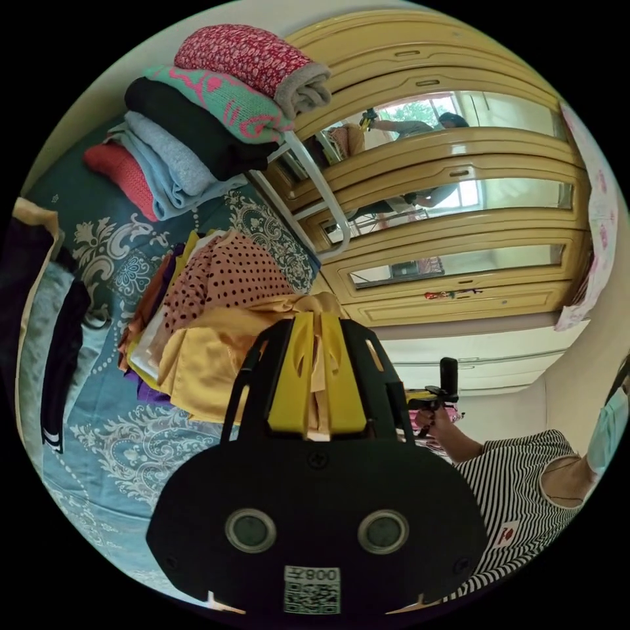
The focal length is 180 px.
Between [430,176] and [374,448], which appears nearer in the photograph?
[374,448]

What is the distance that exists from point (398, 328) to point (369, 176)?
1.529 meters

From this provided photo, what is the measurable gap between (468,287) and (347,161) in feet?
3.899

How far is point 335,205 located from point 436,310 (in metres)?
1.291

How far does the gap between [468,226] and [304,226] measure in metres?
1.037

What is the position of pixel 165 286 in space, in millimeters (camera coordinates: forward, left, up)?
(390, 404, 90)

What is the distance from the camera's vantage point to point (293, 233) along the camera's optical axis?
962mm

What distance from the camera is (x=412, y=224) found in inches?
36.58

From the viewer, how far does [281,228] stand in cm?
87.0

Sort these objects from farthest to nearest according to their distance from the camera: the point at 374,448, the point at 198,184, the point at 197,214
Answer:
the point at 197,214 > the point at 198,184 > the point at 374,448

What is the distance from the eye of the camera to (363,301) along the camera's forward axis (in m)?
1.650

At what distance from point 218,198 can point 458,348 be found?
2377 millimetres

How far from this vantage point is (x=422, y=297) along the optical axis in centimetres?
136.7

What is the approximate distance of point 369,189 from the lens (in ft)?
2.711

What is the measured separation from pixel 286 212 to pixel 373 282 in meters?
0.923

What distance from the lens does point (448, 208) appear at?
81.0 cm

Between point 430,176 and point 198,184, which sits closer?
point 198,184

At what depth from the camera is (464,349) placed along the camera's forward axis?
1.630 metres

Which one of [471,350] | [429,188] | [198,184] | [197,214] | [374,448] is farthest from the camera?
[471,350]

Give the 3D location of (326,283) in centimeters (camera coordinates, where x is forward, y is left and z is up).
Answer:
(158.7, -8.6, 32.3)

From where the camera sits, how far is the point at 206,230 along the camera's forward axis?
56.5 centimetres

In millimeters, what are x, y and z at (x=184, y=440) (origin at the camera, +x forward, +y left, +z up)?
(448, 449, -409)

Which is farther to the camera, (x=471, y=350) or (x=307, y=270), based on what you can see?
(x=471, y=350)
